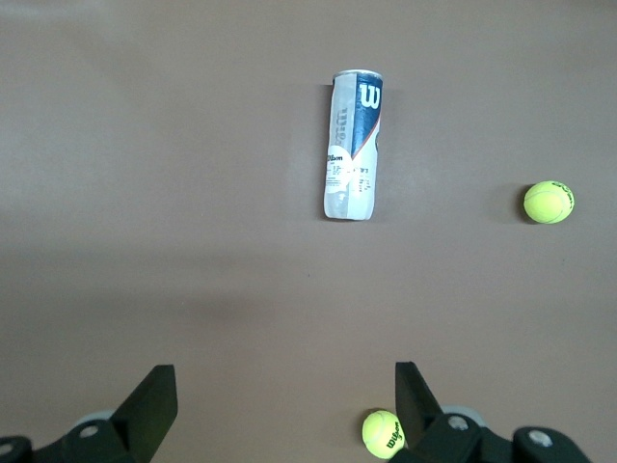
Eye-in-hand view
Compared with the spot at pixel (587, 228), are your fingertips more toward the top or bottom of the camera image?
Bottom.
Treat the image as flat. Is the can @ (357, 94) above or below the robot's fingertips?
Above.
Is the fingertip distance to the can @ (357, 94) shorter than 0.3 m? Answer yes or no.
No.
